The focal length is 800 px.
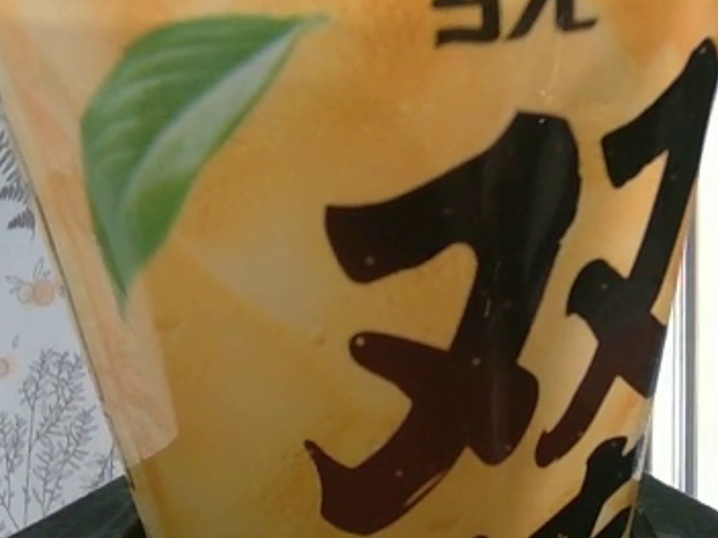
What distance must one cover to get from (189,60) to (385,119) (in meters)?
0.012

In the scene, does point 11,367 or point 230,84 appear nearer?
point 230,84

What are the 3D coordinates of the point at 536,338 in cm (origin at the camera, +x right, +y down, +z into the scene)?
(1.2, 0.5, 5.5)

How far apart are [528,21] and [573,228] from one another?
14mm

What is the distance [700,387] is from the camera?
1.101ft

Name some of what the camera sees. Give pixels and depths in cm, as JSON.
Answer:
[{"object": "yellow label", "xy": [399, 242], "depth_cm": 5.0}]

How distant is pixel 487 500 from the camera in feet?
0.195

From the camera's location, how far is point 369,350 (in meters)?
0.052

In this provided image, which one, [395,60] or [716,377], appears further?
[716,377]

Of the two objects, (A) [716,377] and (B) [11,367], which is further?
(B) [11,367]

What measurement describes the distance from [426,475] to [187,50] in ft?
0.107

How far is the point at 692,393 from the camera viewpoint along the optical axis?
33.5 cm

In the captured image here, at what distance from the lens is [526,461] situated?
59 millimetres

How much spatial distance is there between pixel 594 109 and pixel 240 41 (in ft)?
0.072

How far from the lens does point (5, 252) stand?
16.42 inches

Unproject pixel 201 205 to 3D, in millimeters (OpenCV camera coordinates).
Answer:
(-10, -4, 50)

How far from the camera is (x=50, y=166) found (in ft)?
0.183

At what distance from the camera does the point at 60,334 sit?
40.1cm
